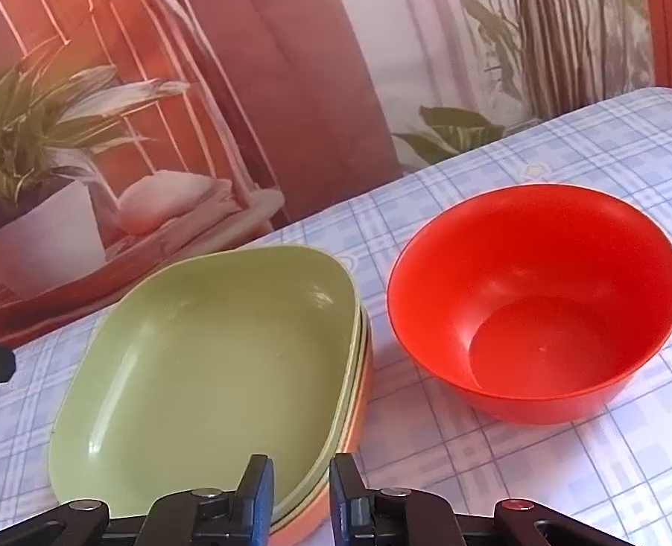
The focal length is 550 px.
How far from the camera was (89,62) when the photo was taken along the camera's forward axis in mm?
391

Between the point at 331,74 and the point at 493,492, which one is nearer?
the point at 493,492

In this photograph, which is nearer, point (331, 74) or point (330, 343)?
point (330, 343)

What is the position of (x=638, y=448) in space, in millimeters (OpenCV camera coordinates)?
(121, 65, 189)

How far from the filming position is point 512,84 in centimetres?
48.7

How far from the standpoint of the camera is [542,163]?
1.143ft

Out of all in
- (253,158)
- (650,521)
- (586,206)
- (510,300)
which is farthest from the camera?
(253,158)

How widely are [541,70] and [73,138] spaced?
42.3cm

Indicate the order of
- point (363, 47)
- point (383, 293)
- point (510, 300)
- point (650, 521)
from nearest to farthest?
point (650, 521), point (510, 300), point (383, 293), point (363, 47)

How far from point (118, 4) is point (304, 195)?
0.246m

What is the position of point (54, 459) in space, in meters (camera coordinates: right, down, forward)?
(-0.131, 0.084, 0.225)

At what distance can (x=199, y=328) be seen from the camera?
28.7 cm

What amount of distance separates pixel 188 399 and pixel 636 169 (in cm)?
29.6

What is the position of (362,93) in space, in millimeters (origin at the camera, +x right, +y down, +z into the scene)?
(24, -157, 471)

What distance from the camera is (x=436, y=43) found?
451 millimetres

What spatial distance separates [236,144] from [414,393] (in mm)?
309

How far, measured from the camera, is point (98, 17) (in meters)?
0.372

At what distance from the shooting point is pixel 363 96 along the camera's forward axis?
18.58 inches

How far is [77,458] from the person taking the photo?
0.768 feet

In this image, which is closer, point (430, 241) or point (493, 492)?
point (493, 492)

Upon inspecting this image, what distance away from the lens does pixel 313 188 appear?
0.522 metres

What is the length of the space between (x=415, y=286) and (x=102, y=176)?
334 mm

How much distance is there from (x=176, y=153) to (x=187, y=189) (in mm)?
37
